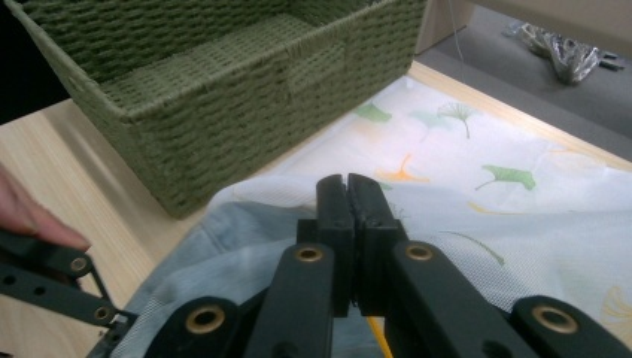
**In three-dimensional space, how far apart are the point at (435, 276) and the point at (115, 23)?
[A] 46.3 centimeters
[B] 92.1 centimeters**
A

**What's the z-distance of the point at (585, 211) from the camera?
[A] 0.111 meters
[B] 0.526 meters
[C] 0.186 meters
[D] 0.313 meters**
D

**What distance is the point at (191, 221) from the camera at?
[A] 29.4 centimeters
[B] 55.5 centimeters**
A

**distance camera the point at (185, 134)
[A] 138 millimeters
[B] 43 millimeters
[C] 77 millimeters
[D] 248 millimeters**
D

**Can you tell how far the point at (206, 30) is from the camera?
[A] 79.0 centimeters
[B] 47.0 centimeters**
B

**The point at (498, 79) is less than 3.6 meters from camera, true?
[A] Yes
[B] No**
A

